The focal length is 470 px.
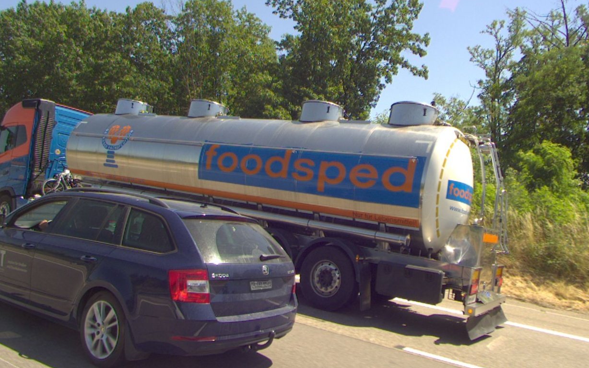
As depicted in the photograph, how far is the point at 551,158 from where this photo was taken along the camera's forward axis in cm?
1865

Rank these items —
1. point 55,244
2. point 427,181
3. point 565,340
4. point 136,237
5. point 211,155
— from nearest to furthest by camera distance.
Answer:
point 136,237 < point 55,244 < point 427,181 < point 565,340 < point 211,155

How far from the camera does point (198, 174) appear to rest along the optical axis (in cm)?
991

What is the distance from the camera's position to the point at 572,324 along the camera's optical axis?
972 centimetres

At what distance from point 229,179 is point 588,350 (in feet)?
22.6

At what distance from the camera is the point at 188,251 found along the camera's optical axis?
3707 millimetres

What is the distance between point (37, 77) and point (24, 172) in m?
38.8

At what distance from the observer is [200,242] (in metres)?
3.77

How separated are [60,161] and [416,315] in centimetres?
1020

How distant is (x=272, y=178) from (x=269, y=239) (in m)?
5.46

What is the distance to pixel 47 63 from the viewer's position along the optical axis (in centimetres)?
4628

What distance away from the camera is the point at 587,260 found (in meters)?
13.0

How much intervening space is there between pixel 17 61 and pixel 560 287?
1899 inches

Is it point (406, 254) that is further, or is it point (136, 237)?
point (406, 254)

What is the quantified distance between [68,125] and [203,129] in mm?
5090

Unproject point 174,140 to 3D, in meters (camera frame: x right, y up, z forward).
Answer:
(-2.58, 0.89, 10.50)

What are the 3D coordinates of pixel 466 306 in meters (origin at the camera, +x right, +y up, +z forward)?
(2.43, -1.66, 6.44)

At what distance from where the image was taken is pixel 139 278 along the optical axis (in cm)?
383

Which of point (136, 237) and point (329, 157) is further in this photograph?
point (329, 157)

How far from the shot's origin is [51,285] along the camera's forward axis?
4.53 m

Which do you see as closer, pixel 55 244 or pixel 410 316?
pixel 55 244

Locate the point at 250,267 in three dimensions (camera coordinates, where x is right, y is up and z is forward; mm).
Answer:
(-319, -592, 3453)

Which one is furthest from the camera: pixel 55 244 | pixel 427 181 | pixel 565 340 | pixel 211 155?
pixel 211 155
